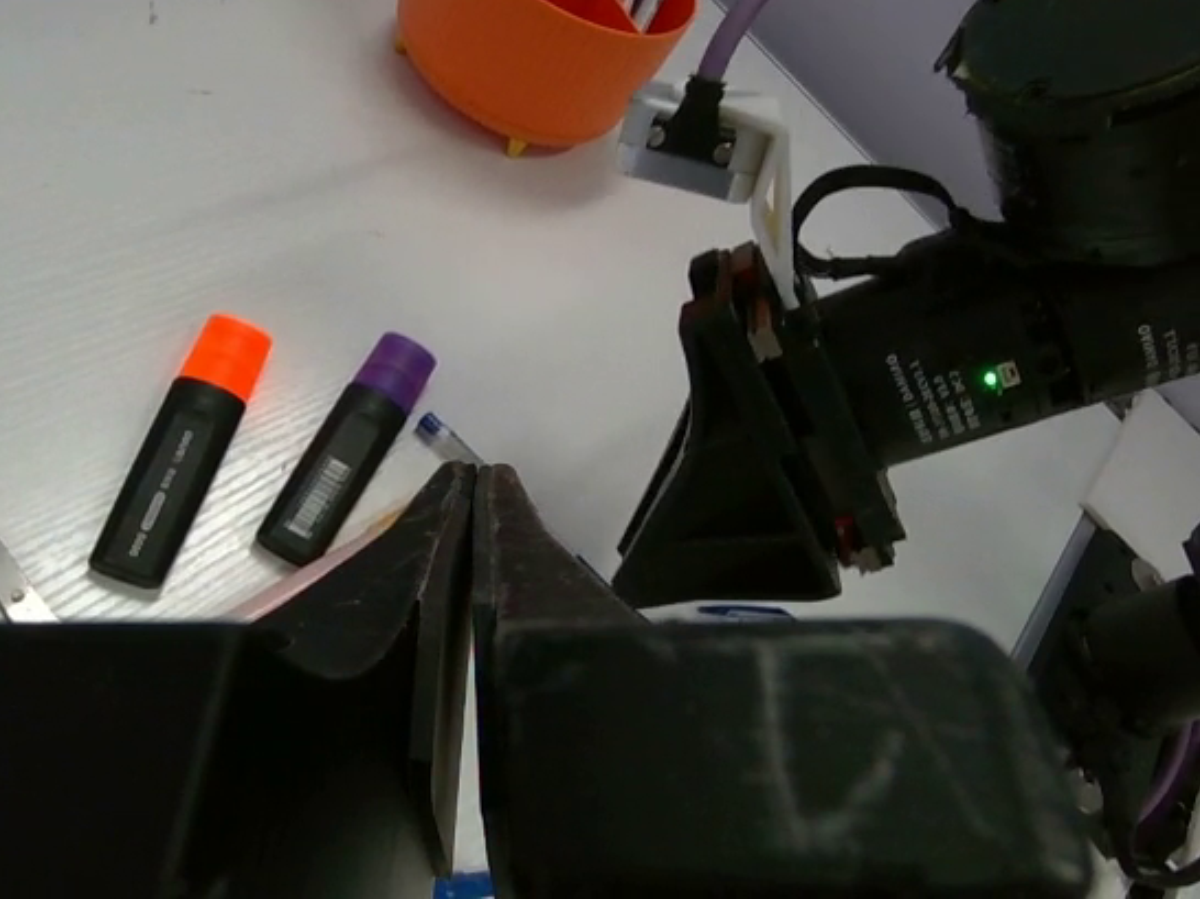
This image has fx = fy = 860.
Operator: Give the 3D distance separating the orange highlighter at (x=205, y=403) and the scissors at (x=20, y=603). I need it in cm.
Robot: 8.5 centimetres
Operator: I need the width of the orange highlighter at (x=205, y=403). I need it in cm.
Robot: 2.5 centimetres
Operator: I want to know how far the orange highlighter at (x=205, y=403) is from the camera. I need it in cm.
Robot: 30.4 centimetres
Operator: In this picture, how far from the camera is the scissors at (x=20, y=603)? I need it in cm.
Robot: 25.9 centimetres
